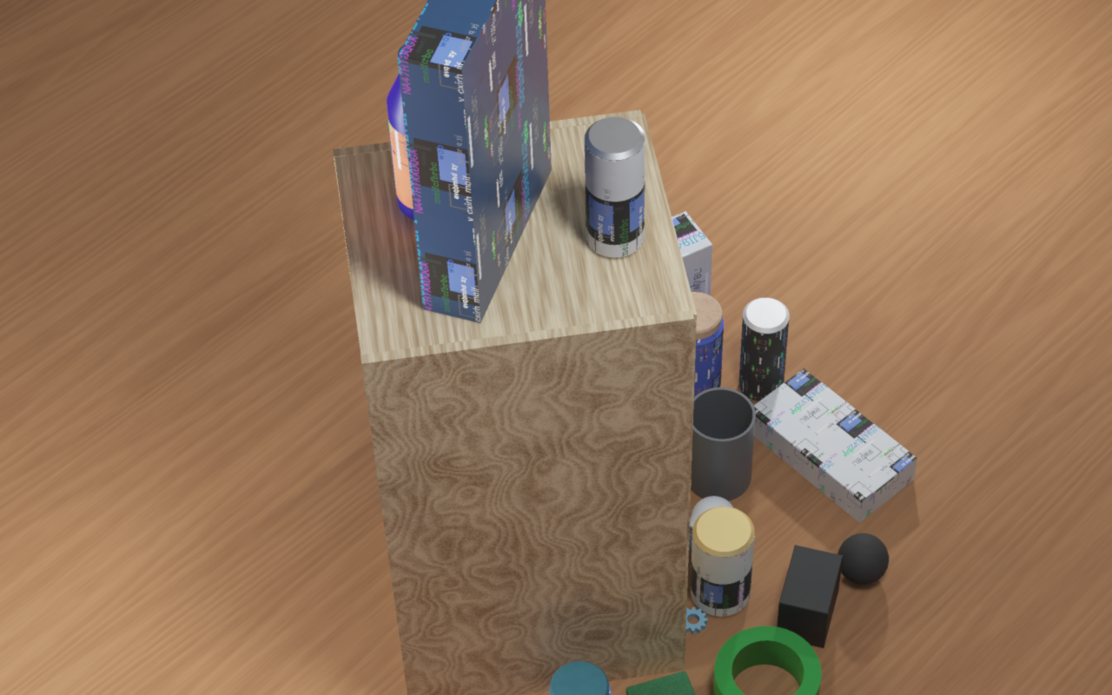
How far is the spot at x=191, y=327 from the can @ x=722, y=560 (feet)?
2.5 feet

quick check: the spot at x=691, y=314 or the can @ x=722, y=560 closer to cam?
the spot at x=691, y=314

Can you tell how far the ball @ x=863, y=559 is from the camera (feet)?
8.4 feet

